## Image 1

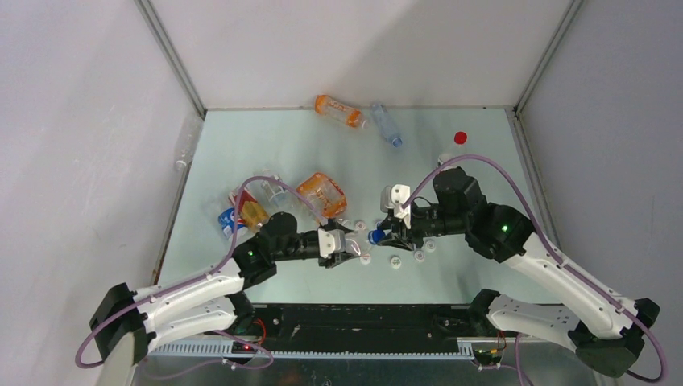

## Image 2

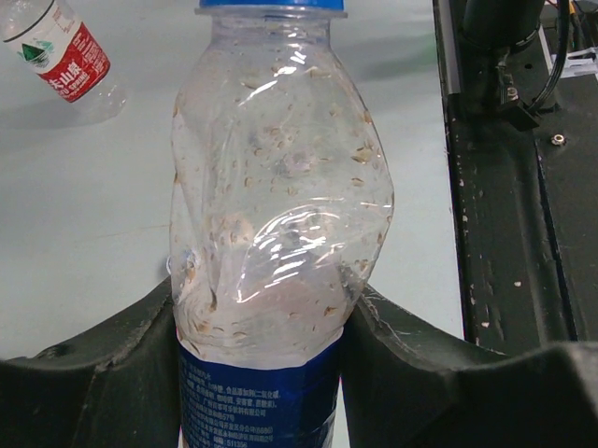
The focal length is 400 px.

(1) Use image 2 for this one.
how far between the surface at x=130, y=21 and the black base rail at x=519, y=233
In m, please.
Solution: They're about 0.553 m apart.
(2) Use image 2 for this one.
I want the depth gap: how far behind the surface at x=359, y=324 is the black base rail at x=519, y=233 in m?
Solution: Looks like 0.212 m.
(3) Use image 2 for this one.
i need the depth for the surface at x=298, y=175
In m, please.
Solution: Maybe 0.086 m.
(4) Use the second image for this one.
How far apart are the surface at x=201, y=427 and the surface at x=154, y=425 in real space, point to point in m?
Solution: About 0.020 m, straight-line.
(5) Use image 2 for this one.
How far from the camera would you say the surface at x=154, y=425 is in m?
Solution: Somewhere near 0.082 m.
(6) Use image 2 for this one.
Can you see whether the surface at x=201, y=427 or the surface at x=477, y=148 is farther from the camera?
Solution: I think the surface at x=477, y=148.
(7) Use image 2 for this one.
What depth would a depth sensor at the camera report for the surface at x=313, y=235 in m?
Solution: The depth is 0.088 m.
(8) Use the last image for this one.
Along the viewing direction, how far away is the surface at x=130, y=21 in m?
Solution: Looks like 0.549 m.
